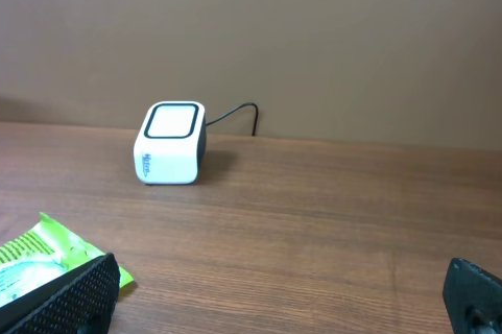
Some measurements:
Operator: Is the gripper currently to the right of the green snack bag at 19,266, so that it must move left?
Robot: Yes.
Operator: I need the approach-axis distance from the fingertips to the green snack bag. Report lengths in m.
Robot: 0.142 meters.
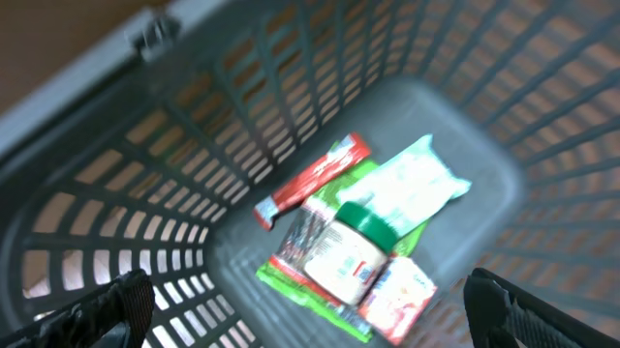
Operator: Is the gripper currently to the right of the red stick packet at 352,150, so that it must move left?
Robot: No.
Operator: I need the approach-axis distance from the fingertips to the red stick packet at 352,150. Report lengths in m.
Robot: 0.270 meters.
